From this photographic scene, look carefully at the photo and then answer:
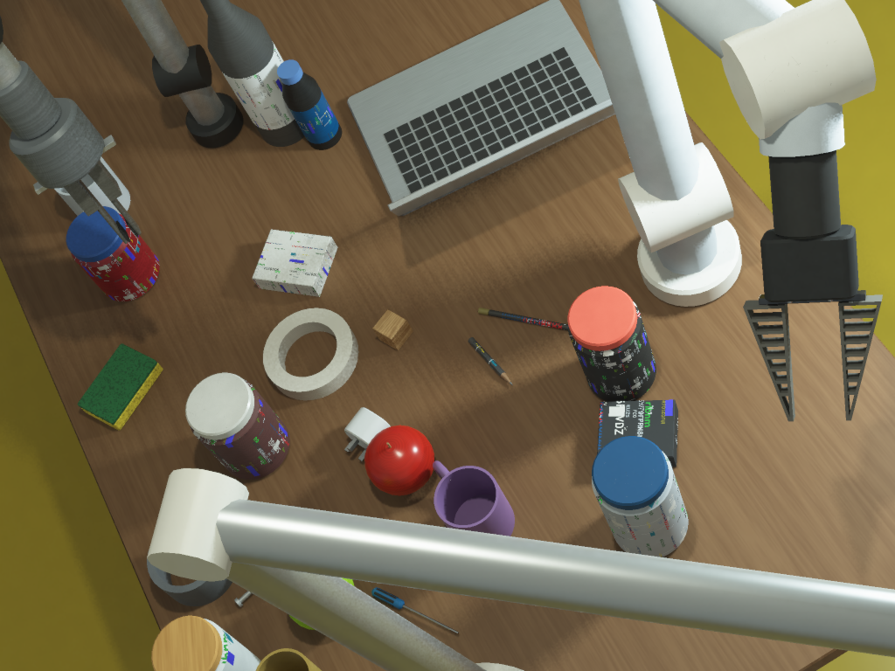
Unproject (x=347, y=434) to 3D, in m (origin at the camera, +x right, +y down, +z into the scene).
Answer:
(-0.118, 0.117, 1.784)

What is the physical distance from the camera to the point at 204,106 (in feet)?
6.625

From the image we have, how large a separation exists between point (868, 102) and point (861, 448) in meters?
1.174

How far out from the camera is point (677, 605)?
101.0 centimetres

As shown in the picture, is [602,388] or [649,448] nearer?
[649,448]

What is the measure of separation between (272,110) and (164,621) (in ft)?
2.209

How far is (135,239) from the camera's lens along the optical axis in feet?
6.338

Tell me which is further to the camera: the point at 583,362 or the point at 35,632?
the point at 35,632

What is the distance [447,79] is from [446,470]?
1.957 ft

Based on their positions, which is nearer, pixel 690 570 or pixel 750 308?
pixel 690 570

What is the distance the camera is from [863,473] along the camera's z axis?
1616 millimetres

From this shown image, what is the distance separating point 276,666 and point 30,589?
3.724 ft

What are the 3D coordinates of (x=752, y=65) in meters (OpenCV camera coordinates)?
(0.247, -0.219, 1.222)

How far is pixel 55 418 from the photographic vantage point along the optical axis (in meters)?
2.768

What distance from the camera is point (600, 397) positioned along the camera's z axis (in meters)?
1.733

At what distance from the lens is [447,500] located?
66.12 inches

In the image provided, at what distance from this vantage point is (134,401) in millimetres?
1892

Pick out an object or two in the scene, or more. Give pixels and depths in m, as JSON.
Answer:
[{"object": "box", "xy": [641, 423], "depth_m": 1.680}, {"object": "jar", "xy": [611, 344], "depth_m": 1.611}]
